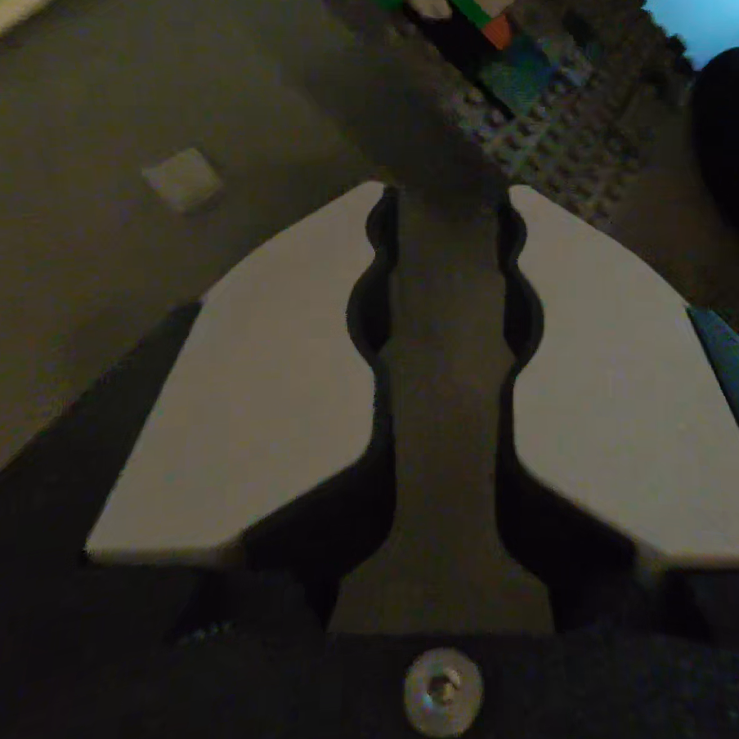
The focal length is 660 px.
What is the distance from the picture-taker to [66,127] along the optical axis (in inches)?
7.30

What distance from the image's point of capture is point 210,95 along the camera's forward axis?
20.3cm

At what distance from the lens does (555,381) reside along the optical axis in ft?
0.267

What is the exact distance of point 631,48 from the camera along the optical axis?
20.7 centimetres

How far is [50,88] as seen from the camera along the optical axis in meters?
0.187

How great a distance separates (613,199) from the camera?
180 mm

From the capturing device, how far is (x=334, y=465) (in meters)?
0.075

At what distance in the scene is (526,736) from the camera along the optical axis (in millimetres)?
52

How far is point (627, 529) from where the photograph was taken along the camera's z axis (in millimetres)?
66
